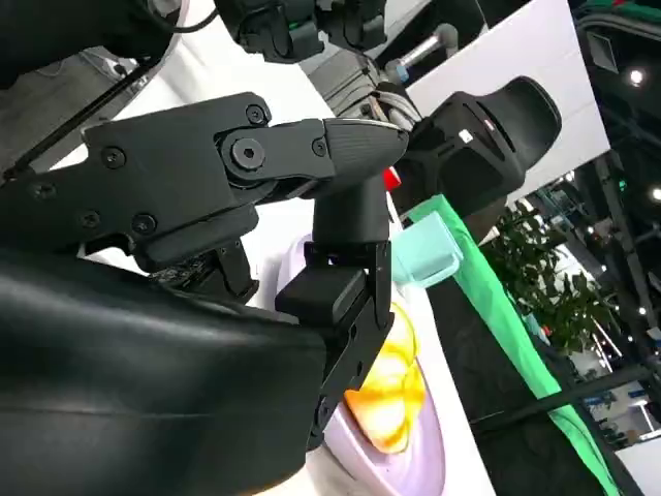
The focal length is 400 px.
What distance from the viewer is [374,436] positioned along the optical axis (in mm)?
242

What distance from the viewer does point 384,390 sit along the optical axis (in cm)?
24.9

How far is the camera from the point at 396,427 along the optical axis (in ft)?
0.820

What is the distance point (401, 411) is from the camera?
0.835 ft

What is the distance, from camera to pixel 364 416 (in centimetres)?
24.1

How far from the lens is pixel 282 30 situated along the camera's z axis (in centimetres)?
26.5
